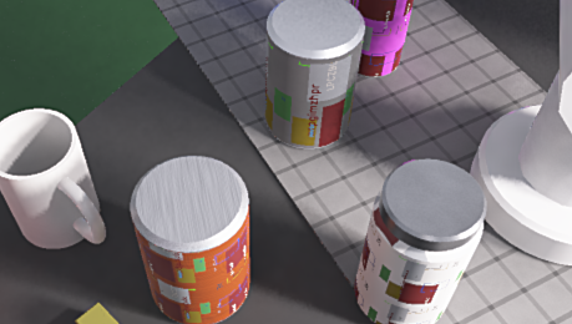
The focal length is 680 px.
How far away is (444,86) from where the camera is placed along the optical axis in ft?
2.087

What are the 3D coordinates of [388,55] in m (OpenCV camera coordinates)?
(0.089, -0.094, 0.617)

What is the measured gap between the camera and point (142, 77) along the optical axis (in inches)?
25.05

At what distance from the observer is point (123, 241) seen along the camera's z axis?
523 mm

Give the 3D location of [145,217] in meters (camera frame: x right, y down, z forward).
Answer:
(-0.086, 0.034, 0.407)

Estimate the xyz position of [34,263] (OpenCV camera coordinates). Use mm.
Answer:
(-194, 78, 507)

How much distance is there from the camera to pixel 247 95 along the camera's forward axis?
2.041 feet

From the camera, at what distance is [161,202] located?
414 millimetres

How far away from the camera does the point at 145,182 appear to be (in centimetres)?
42.3

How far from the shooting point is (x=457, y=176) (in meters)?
0.416

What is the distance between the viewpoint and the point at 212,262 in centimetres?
41.3

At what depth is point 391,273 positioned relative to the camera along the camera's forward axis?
1.393 ft
